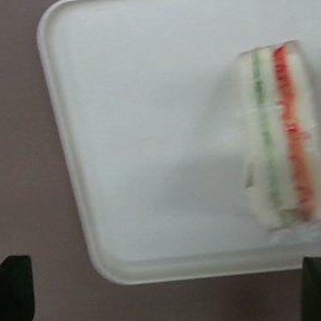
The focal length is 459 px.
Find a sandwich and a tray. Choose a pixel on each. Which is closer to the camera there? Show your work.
Sandwich: pixel (284, 136), depth ≈ 32.9 cm
Tray: pixel (142, 97), depth ≈ 39.2 cm
Comparison: 32.9 < 39.2
Answer: sandwich
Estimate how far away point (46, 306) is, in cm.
45.8
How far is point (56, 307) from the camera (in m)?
0.46
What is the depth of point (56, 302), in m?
0.46
